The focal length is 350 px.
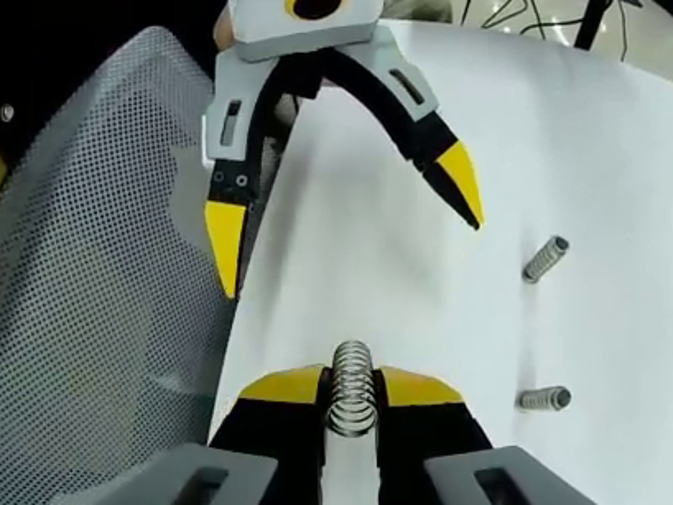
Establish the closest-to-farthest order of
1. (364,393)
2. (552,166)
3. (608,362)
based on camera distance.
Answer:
(364,393)
(608,362)
(552,166)

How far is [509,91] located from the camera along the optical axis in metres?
0.336

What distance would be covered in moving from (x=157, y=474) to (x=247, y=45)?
174 mm

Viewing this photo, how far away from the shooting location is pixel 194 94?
0.242 meters

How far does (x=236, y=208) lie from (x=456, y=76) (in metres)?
0.322

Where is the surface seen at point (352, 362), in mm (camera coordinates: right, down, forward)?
(6, 41, 124)

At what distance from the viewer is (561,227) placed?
26.0 centimetres

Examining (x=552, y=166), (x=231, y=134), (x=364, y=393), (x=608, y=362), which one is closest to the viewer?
(x=364, y=393)

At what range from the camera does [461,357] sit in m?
0.229

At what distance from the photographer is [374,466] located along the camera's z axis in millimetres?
205

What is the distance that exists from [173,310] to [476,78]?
0.396 metres

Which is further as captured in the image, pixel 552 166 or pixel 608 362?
pixel 552 166

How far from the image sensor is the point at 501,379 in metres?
0.218

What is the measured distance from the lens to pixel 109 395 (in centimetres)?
19.4

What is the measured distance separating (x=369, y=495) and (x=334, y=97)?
1.212 ft

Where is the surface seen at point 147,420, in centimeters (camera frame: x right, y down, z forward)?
(-14.2, 13.0, 21.4)

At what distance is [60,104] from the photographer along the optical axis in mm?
155

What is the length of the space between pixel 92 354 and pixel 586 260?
0.389m

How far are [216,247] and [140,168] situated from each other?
11.2 centimetres

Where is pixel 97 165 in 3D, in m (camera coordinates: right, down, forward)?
(-0.162, -0.054, 0.190)

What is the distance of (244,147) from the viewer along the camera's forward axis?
16.5cm

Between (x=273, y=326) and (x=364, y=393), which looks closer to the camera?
(x=364, y=393)

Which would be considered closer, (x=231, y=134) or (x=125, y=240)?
(x=231, y=134)
